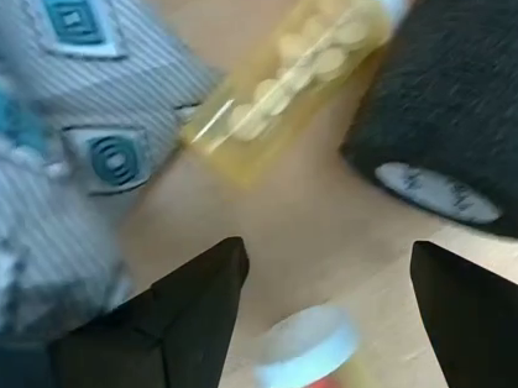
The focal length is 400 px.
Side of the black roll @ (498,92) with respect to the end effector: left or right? right
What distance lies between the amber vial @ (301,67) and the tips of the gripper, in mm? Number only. 50
